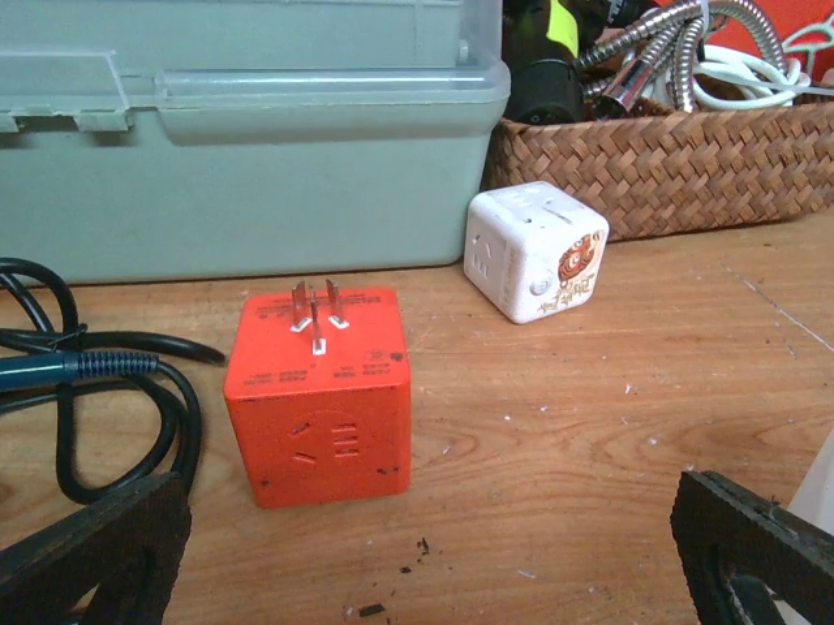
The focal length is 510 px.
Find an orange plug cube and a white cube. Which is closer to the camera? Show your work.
Orange plug cube: pixel (319, 391), depth ≈ 15.9 cm
White cube: pixel (534, 250), depth ≈ 25.2 cm
Comparison: 15.9 < 25.2
Closer: orange plug cube
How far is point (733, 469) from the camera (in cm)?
21.1
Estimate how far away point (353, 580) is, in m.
0.172
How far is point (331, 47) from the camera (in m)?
0.235
